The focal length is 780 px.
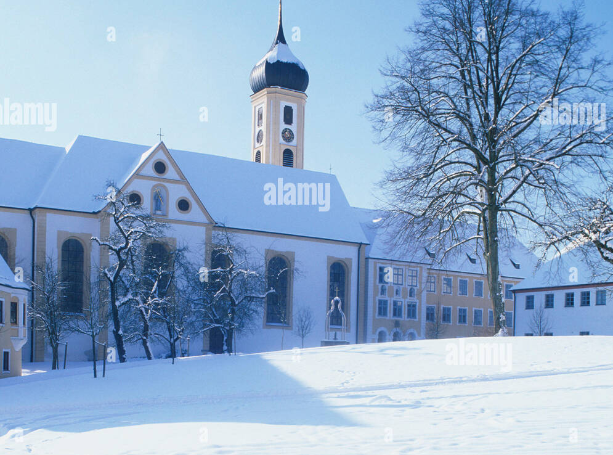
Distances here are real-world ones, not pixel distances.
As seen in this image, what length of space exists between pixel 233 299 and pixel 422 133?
62.5 ft

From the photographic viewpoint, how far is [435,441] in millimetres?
10647

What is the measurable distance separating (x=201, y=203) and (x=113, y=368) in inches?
900

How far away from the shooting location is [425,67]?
28979 mm

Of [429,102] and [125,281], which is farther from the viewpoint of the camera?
[125,281]

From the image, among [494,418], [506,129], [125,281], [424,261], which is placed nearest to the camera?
[494,418]

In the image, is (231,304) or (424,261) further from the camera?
(424,261)

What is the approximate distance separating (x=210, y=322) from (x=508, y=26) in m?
24.8

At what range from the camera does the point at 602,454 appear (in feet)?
31.3

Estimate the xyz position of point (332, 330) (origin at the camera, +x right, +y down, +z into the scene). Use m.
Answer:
(1.88, 7.48, 56.88)

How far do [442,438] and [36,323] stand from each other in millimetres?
36356

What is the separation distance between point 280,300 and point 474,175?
29.0 meters

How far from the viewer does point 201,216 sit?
50886mm

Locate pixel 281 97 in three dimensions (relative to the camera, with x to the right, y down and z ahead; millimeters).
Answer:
(-2286, -12080, 72166)

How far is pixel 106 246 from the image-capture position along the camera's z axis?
36299mm

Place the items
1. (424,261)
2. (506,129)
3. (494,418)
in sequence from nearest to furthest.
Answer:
(494,418)
(506,129)
(424,261)

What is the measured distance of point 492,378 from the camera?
19.6m

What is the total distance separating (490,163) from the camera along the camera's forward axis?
28.3 meters

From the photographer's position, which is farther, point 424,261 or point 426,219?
point 424,261

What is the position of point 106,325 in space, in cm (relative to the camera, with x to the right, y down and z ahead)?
(-1109, 541, 4305)

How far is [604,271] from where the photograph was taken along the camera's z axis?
26.9 meters

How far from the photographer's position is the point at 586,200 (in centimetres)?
2617

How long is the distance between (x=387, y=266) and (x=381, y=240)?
85.4 inches
